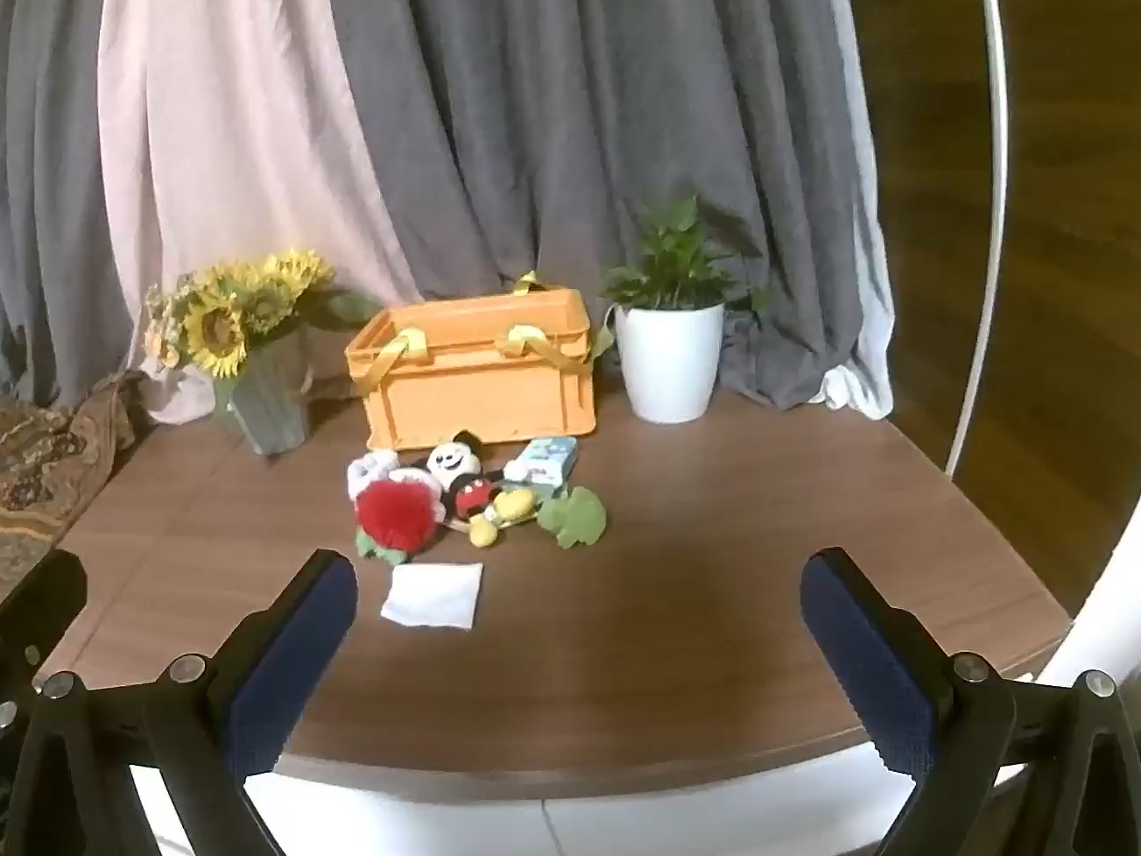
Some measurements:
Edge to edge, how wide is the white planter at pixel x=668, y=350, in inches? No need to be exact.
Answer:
5 in.
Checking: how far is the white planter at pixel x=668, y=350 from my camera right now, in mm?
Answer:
620 mm.
